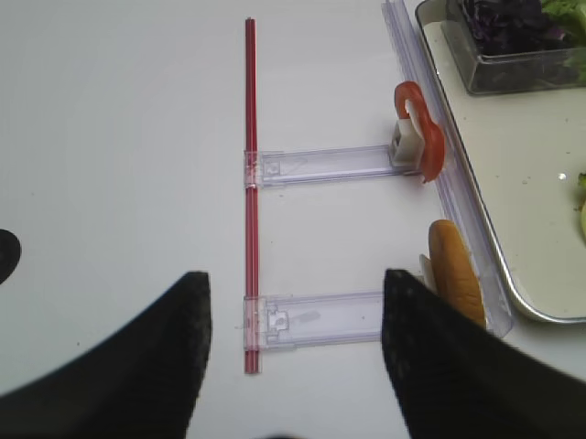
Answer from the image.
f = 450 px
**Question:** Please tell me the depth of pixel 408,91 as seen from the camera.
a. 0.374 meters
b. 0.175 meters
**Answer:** a.

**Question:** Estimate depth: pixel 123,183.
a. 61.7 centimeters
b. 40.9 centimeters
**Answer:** b.

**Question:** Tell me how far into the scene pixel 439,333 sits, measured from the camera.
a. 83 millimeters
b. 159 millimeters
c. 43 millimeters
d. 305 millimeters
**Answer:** a.

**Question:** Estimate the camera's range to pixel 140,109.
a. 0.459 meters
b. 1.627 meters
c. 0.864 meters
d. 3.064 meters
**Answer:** a.

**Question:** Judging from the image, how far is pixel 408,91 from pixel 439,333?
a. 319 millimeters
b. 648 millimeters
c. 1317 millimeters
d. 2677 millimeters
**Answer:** a.

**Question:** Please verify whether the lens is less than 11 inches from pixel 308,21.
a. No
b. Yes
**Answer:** a.

